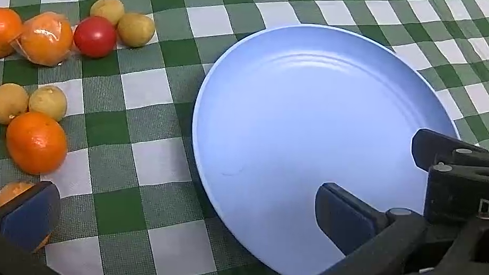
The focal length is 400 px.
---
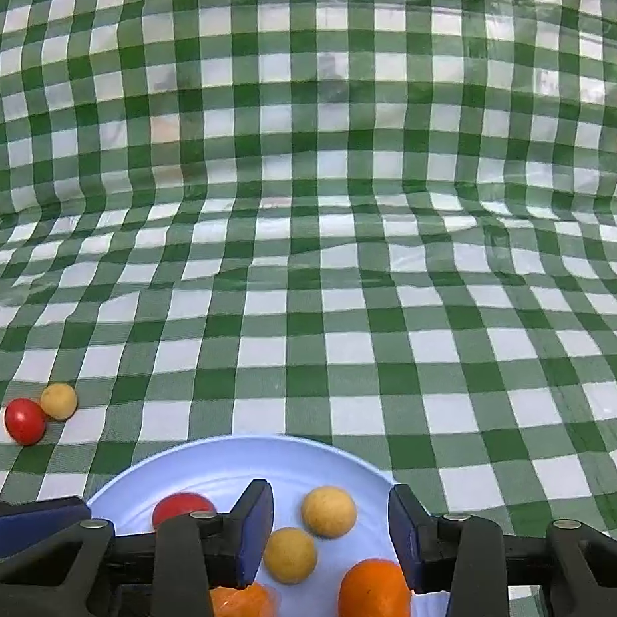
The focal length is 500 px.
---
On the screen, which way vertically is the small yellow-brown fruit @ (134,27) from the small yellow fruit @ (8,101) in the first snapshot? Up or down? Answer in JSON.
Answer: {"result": "up"}
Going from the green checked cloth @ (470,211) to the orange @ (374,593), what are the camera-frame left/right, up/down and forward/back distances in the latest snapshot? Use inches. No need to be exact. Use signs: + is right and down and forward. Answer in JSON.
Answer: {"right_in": -5, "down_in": 10, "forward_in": -12}
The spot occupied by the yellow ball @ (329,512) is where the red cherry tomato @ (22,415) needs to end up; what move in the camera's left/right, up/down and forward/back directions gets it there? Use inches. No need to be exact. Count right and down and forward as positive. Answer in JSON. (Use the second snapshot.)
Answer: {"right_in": 8, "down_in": 2, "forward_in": -2}
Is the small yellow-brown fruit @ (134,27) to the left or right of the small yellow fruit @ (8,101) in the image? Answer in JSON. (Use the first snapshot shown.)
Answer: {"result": "right"}
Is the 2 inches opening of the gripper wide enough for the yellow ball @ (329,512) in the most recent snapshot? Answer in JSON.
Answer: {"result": true}
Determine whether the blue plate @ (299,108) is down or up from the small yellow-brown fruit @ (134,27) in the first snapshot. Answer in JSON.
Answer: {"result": "down"}
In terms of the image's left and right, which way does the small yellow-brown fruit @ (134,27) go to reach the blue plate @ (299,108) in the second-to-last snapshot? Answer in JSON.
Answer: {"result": "right"}
